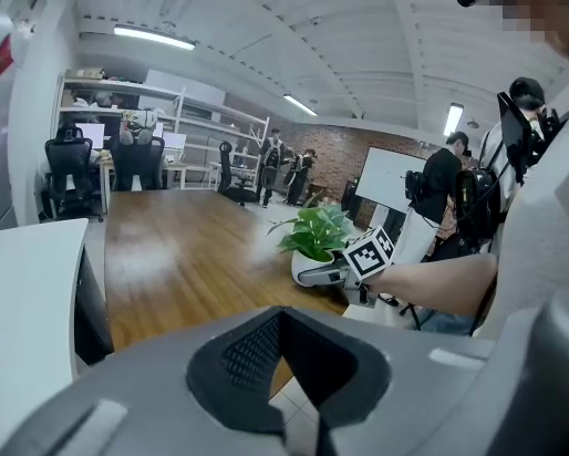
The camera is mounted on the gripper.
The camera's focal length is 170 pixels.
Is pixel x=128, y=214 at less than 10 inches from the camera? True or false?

False.

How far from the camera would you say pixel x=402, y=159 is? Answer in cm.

222.8 centimetres, roughly.

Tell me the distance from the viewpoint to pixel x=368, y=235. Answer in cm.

Approximately 30.7 centimetres.

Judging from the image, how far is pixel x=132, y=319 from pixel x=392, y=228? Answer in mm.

Roughly 3674 millimetres.

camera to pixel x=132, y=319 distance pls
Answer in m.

Its depth is about 0.193 metres.

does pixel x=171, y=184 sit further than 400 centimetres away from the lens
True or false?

False.

